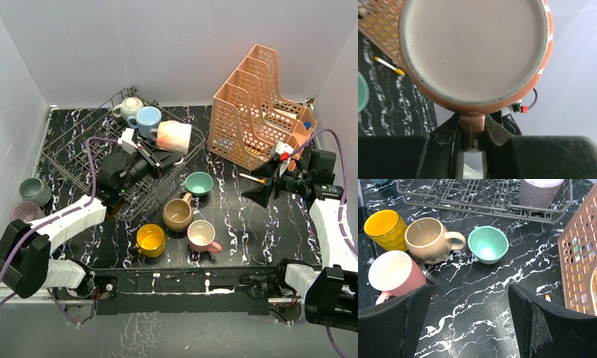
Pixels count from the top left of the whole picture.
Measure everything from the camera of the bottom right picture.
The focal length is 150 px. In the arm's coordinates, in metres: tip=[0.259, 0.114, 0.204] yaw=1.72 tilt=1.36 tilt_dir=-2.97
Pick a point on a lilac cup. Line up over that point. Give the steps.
Lilac cup: pixel (539, 192)
Spot straight below the gripper: (480, 318)
Offset right in the image ≈ 0.157 m
Offset up in the image ≈ 0.280 m
Image right, in the arm's axes = (cos(yaw), sin(yaw)) = (cos(1.72), sin(1.72)) = (-0.149, 0.989)
Image up, in the arm's axes = (-sin(yaw), cos(yaw)) = (-0.989, -0.149)
Move = offset right × image right + offset up × image up = 0.157 × (-0.149, 0.989) + 0.280 × (-0.989, -0.149) = (-0.300, 0.114) m
Target = tip + move = (0.259, 0.114) + (-0.300, 0.114) = (-0.041, 0.228) m
Length of the move = √((-0.300)² + 0.114²) = 0.321 m
Lined up to begin with (within 0.02 m)? 0.321 ≥ 0.02, so no
